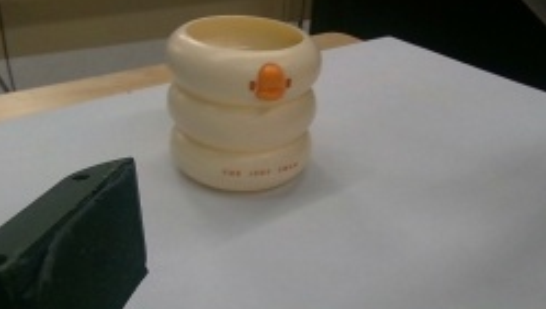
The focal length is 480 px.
true distance the point at (x=387, y=49) to the point at (x=117, y=119) (millimeters) ... 369
camera range to the point at (x=268, y=147) (millimeters) ... 313
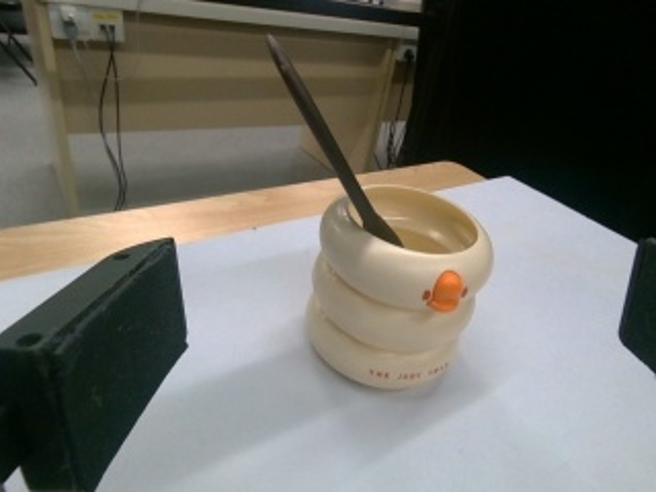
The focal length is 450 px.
true distance the point at (x=25, y=66) to the point at (x=372, y=128) (millimeters) ... 2254
camera range to the point at (x=247, y=382) (millimeters) ... 264
